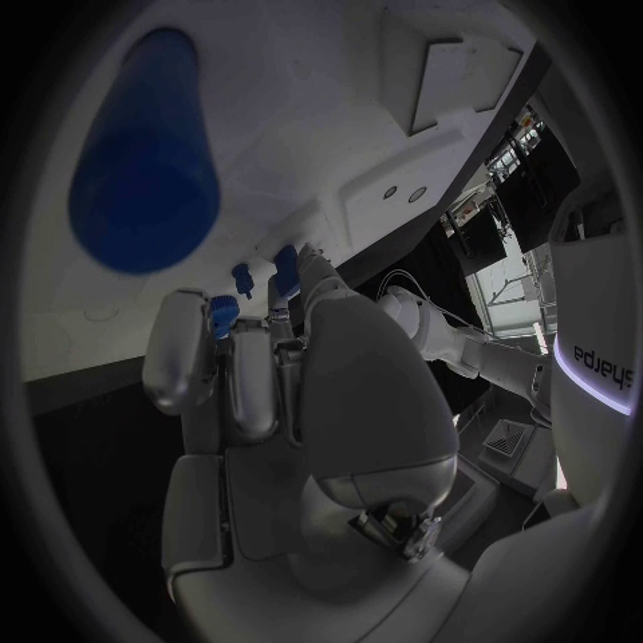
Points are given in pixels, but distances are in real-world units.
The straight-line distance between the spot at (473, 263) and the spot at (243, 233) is 1.645m.
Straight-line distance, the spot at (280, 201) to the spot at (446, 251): 1.477m.
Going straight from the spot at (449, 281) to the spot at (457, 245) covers 0.289m.
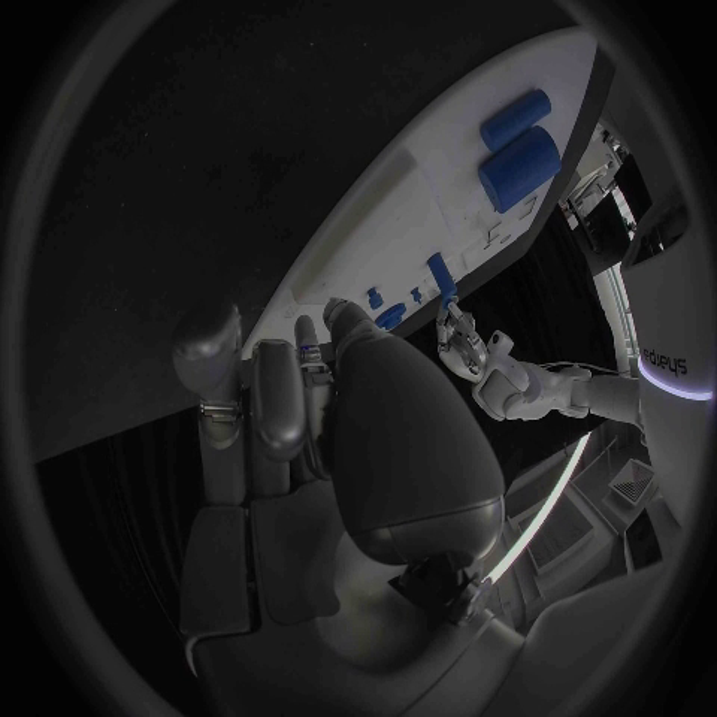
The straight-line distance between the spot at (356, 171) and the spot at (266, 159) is 0.049m.
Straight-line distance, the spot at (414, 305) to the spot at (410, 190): 0.323m.
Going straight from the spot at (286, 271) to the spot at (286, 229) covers 0.034m.
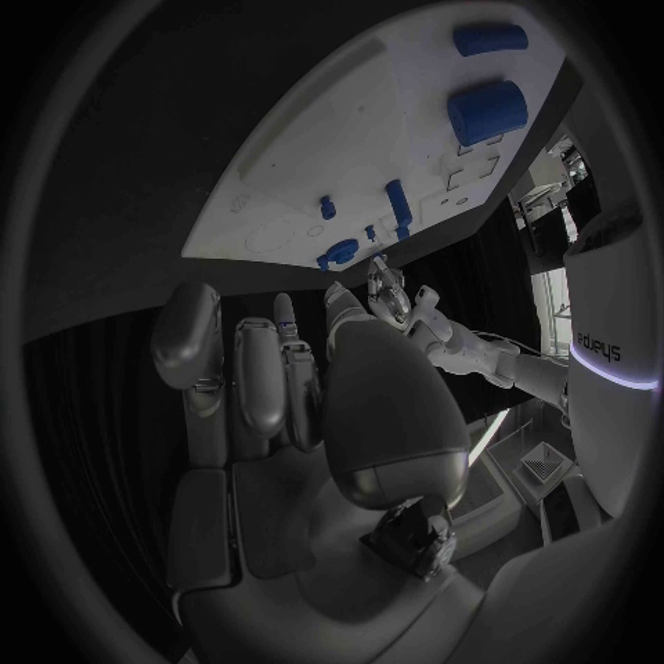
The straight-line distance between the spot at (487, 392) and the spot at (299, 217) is 1.550m.
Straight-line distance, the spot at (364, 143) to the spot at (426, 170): 0.119m.
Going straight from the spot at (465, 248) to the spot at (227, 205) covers 1.781m.
